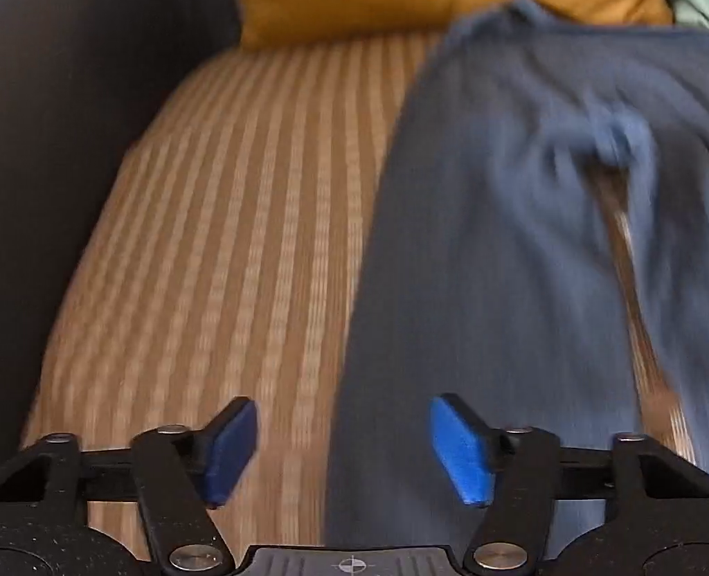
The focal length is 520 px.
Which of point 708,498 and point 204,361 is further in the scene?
point 204,361

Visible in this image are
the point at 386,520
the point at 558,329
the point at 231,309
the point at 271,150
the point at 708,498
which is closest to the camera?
the point at 708,498

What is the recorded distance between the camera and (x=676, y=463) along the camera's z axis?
0.08 meters

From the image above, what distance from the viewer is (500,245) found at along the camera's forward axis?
0.701 ft

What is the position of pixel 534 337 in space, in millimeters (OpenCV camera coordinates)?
(68, 19, 189)

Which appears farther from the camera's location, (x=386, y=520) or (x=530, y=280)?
(x=530, y=280)

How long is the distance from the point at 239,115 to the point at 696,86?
0.31 meters

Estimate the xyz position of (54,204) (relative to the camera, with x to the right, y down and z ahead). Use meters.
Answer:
(-0.217, -0.060, 0.333)

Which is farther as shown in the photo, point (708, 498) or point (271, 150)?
point (271, 150)

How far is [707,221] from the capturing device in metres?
0.21

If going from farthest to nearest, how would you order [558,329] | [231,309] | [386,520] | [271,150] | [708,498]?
[271,150], [231,309], [558,329], [386,520], [708,498]

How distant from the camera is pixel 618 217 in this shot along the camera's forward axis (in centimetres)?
22.6

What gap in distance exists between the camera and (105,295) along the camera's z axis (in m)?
0.25

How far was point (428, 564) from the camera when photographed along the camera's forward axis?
2.35 inches

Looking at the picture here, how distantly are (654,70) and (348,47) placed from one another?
0.23m

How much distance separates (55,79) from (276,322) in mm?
299

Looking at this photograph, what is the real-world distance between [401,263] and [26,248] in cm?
25.6

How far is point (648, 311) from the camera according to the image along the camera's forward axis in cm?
19.4

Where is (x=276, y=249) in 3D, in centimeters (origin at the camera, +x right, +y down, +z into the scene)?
(-3.6, -1.8, 24.4)

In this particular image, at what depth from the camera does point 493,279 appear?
0.20m

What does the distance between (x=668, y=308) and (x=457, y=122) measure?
0.494 feet

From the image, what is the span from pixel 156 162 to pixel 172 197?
0.164 ft

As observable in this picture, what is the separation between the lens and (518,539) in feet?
0.21
